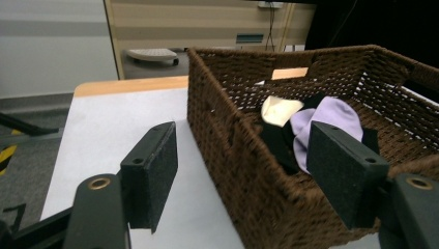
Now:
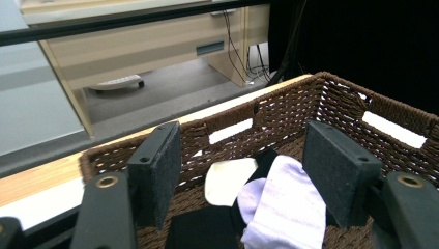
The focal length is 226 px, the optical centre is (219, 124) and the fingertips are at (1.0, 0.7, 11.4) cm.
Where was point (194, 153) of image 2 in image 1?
[258, 80]
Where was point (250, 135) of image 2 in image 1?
[302, 82]
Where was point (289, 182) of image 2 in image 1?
[334, 115]
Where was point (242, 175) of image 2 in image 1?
[291, 111]
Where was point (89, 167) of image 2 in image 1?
[199, 57]
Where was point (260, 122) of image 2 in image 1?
[313, 73]
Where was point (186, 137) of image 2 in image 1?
[258, 63]
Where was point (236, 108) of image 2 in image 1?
[300, 52]
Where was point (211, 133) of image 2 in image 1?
[276, 68]
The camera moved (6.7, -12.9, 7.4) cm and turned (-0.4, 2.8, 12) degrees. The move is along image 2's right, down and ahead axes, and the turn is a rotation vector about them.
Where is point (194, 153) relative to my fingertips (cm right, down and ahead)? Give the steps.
Same point in image 1: (258, 80)
Lens distortion: small
Without the rotation = (258, 80) rotated by (0.4, -2.8, -12) degrees = (237, 73)
Parallax in y = 73 - 153 = -80 px
Pixels from centre = 73 - 124 = -51 px
Depth = (focal length × move down - pixels from centre × move ahead) / parallax = (226 × (-12.9) - (-51) × 7.4) / (-80) = (-2915.4 - (-377.4)) / (-80) = -2538 / (-80) = 31.7 cm
Right of the camera = (x - centre x) × depth / focal length = (194 - 219) × 31.7 / 226 = -3.5 cm
Down from the camera = (y - centre y) × depth / focal length = (153 - 124) × 31.7 / 226 = 4.1 cm
From the fingertips = (right, down, depth) - fingertips = (-3.5, 4.1, 31.7) - (1.0, 0.7, 11.4) = (-4.5, 3.4, 20.3) cm
Between the fingers? no
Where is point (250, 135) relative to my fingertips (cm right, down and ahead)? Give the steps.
Same point in image 1: (302, 82)
Lens distortion: small
Without the rotation = (302, 82) rotated by (0.4, -2.8, -12) degrees = (279, 66)
Parallax in y = 66 - 135 = -69 px
Pixels from centre = 66 - 124 = -58 px
Depth = (focal length × move down - pixels from centre × move ahead) / parallax = (226 × (-12.9) - (-58) × 7.4) / (-69) = (-2915.4 - (-429.2)) / (-69) = -2486.2 / (-69) = 36.0 cm
Right of the camera ≈ 4.8 cm
Down from the camera ≈ 1.7 cm
From the fingertips = (right, down, depth) - fingertips = (4.8, 1.7, 36.0) - (1.0, 0.7, 11.4) = (3.8, 1.0, 24.6) cm
Between the fingers? no
